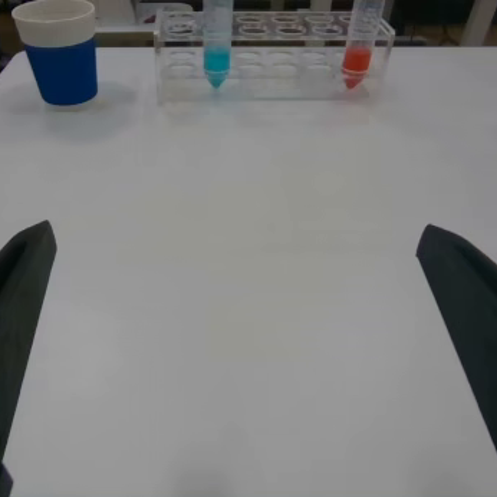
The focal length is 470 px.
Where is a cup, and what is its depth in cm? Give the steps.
Position in the image: (56, 22)
Opposite edges: (26, 53), (95, 52)
Apparent span = sqrt((95 - 26)^2 + (53 - 52)^2) = 69 px
True span: about 6.5 cm
Depth = focal length * true span / apparent span = 470 * 6.5 / 69 = 44.3 cm
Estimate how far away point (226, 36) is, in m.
0.460
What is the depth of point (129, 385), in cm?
25.2
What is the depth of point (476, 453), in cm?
22.5
